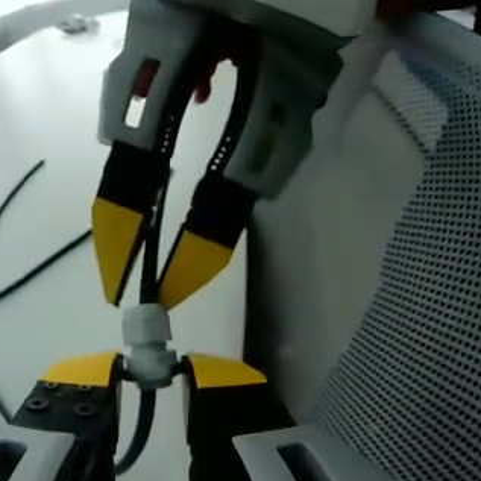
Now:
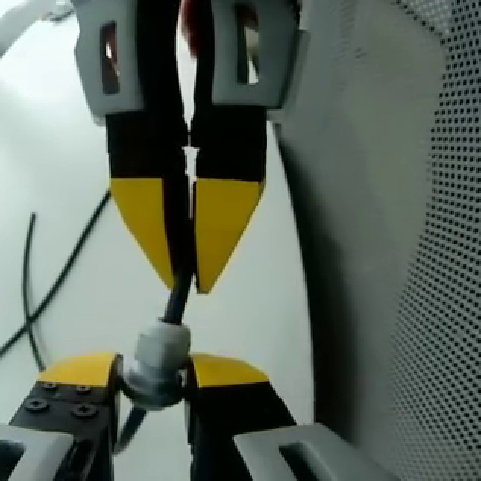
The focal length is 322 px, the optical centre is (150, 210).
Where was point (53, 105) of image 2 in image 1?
[43, 114]
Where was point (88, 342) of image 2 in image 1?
[21, 348]
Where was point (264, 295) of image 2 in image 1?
[202, 345]
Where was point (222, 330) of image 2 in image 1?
hidden
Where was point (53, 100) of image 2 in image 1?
[44, 109]
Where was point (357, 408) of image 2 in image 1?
hidden
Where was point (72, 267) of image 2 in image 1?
[21, 273]
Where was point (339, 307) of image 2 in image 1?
[269, 371]
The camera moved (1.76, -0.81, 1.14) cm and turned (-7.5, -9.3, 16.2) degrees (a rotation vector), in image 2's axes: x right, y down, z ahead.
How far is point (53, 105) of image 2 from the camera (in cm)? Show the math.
Same point in image 1: (43, 114)
Lens distortion: too large to triangulate
Depth by eye ≈ 61.6 cm
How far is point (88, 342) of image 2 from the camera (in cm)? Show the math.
Same point in image 1: (21, 348)
Lens distortion: too large to triangulate
Depth by eye ≈ 26.8 cm
